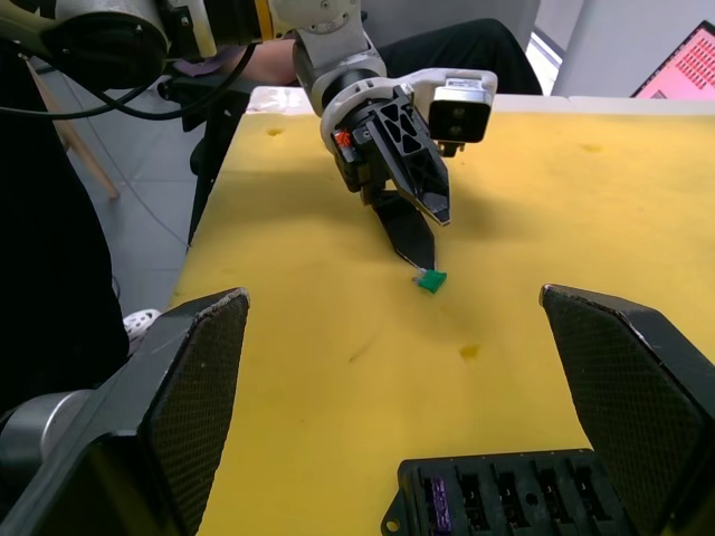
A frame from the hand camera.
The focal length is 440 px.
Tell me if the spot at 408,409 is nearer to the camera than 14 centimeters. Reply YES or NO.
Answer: NO
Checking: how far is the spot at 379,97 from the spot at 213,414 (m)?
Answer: about 0.247 meters
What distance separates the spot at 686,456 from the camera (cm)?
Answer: about 6.0 centimeters
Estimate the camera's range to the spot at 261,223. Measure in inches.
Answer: about 12.8 inches
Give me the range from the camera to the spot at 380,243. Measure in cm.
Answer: about 31.4 centimeters
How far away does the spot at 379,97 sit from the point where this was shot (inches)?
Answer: about 11.1 inches
